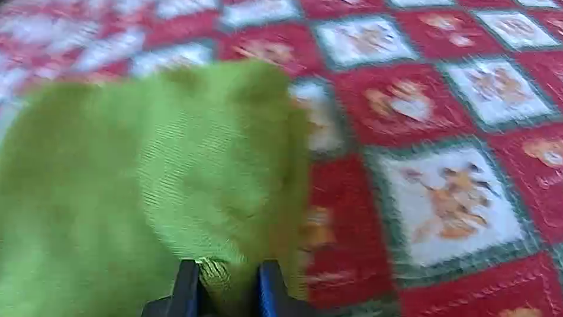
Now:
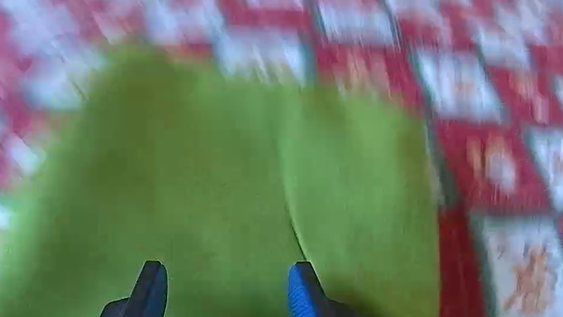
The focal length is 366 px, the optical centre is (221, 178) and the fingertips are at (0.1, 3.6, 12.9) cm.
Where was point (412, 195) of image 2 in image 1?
[254, 138]
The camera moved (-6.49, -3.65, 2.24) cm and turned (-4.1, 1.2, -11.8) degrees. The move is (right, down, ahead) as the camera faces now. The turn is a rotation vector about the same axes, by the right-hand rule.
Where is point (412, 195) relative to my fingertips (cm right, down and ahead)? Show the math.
Same point in image 1: (254, 138)
Lens distortion: too large to triangulate
Depth by eye ≈ 15.9 cm
Right of the camera ≈ 9.2 cm
Down from the camera ≈ 0.8 cm
From the fingertips = (right, down, depth) - fingertips = (9.2, 0.8, 15.9) - (0.1, 3.6, 12.9) = (9.1, -2.8, 3.0) cm
Between the fingers? no
